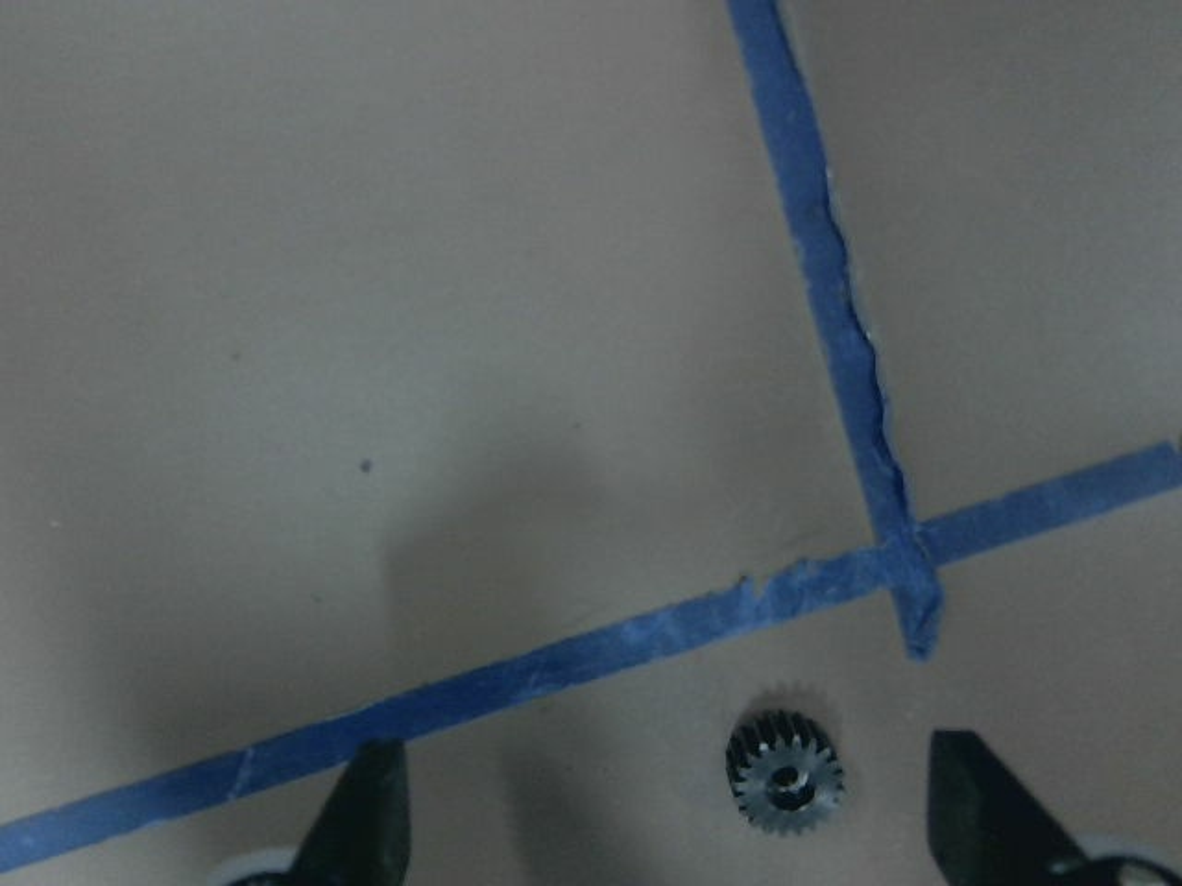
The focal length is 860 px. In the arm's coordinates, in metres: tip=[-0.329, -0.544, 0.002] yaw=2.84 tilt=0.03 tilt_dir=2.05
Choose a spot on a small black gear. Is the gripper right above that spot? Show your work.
Small black gear: pixel (785, 774)
Where the gripper would land: (656, 720)
Error right in the picture ≈ 0.026 m
Error up in the picture ≈ -0.010 m
Picture right, in the arm's axes = (cos(yaw), sin(yaw)) = (cos(2.84), sin(2.84)) = (-0.955, 0.297)
Picture up, in the arm's axes = (-sin(yaw), cos(yaw)) = (-0.297, -0.955)
Move = error right × picture right + error up × picture up = 0.026 × (-0.955, 0.297) + (-0.010) × (-0.297, -0.955) = (-0.022, 0.017) m
Target = tip + move = (-0.329, -0.544) + (-0.022, 0.017) = (-0.351, -0.527) m
Distance to move = √((-0.022)² + 0.017²) = 0.028 m
Lined up (within 0.02 m)? 0.028 ≥ 0.02, so no
